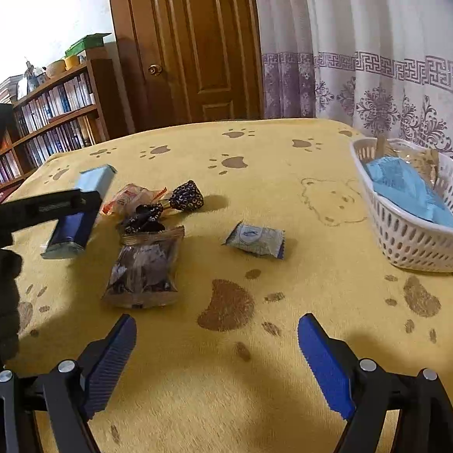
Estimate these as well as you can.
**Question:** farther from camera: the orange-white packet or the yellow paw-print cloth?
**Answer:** orange-white packet

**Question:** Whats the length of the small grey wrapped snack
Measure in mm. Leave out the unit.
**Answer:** 48

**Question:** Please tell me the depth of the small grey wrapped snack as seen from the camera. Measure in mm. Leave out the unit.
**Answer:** 193

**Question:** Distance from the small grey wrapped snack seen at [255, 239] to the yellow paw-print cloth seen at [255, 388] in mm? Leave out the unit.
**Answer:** 114

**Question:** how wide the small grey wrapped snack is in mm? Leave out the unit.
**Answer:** 24

